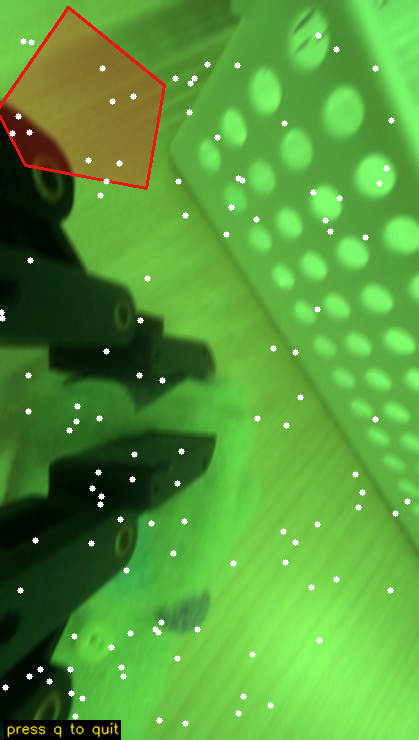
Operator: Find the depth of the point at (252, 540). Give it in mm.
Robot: Around 150 mm
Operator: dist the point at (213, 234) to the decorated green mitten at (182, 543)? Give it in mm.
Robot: Around 108 mm
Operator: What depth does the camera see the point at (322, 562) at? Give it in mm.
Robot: Around 166 mm
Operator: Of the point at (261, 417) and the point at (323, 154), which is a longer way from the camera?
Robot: The point at (261, 417)
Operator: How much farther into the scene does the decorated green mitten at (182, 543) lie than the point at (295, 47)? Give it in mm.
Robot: Around 28 mm
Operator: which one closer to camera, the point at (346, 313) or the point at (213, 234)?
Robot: The point at (346, 313)
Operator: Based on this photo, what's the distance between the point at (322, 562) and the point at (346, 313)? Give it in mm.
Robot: Around 113 mm
